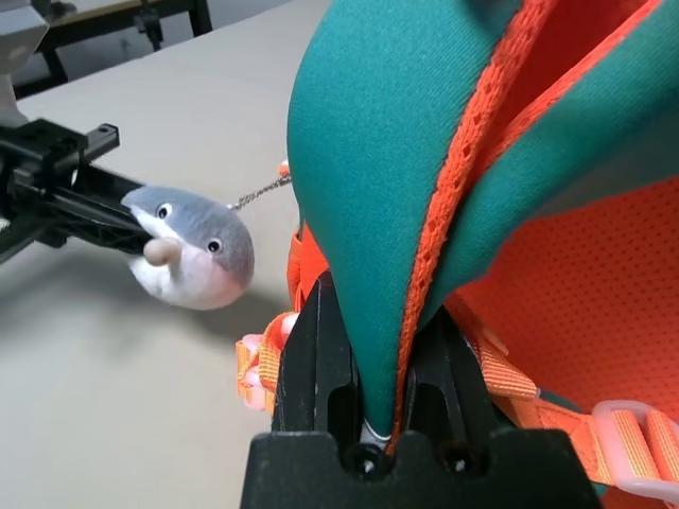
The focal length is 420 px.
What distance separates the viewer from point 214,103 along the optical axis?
0.629m

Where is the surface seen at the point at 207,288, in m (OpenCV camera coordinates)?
(-0.068, 0.018, 0.227)

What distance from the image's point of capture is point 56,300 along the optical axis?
0.330 metres

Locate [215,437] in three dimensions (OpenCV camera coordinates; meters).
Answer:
(-0.068, 0.106, 0.241)

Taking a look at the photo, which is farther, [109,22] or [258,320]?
[109,22]

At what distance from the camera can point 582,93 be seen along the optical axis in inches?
2.40

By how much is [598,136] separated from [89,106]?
0.746 metres

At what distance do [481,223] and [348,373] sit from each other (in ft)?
0.118

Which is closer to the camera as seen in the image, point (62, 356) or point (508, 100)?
point (508, 100)

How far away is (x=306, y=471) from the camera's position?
5.9 centimetres

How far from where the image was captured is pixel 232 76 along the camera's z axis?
0.721 meters

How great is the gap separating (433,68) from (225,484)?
22.9cm

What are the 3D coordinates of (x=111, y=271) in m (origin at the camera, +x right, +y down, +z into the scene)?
(-0.188, 0.014, 0.353)

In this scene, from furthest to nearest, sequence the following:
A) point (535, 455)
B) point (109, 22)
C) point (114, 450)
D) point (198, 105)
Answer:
point (109, 22)
point (198, 105)
point (114, 450)
point (535, 455)

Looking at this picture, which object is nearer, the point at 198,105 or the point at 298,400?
the point at 298,400

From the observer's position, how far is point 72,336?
0.301 metres

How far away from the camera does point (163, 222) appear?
0.729 feet

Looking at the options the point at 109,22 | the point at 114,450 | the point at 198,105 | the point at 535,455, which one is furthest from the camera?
the point at 109,22

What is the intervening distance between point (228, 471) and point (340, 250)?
0.196 metres

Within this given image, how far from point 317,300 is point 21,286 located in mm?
354

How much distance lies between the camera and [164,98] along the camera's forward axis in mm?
657

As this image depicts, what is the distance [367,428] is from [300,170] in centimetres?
5.3

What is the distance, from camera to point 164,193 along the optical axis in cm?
23.0
